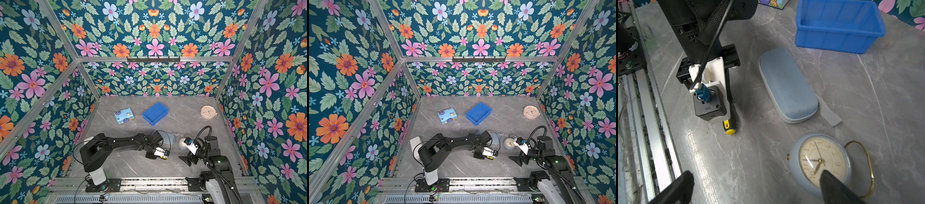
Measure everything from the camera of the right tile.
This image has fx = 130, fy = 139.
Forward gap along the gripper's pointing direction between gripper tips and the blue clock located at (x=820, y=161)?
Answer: Approx. 65 millimeters.
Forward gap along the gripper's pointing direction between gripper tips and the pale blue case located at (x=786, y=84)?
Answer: Approx. 185 millimeters.
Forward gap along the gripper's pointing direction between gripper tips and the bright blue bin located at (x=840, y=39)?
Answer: Approx. 288 millimeters.
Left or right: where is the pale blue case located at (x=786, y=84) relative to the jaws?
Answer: For the pale blue case located at (x=786, y=84), it's right.
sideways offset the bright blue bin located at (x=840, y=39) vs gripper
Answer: 222 millimeters to the right.
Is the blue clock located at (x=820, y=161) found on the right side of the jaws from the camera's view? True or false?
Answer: true
